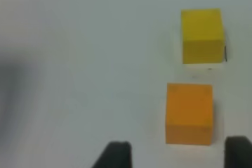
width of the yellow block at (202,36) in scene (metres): 0.041
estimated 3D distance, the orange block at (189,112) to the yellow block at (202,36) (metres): 0.084
